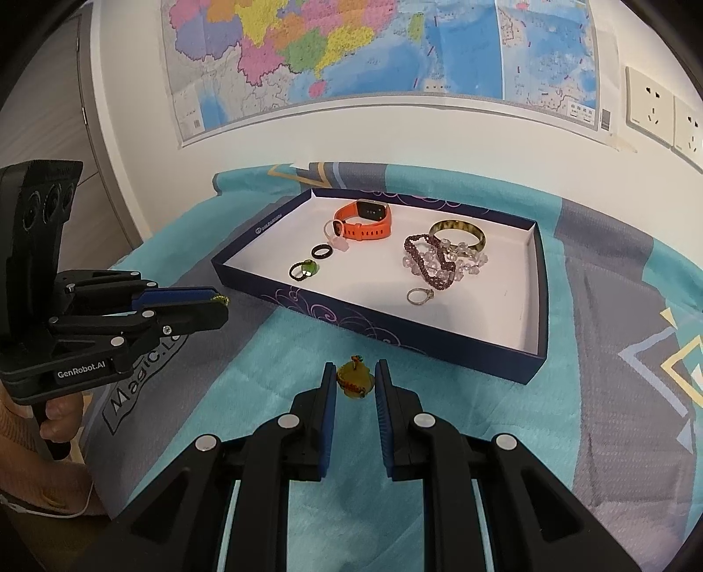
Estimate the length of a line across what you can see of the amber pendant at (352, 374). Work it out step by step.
True size: about 1.8 cm
Endpoints: (345, 363), (366, 395)
Size in pixels = sqrt((366 - 345)^2 + (395 - 363)^2) = 38 px
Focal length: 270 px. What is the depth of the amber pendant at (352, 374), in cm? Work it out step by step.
Distance = focal length * true size / size in pixels = 270 * 1.8 / 38 = 12.8 cm
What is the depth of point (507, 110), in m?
0.23
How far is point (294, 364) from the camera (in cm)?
18.6
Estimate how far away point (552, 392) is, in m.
0.14
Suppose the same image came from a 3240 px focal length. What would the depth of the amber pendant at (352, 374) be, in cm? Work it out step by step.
Distance = focal length * true size / size in pixels = 3240 * 1.8 / 38 = 153.5 cm
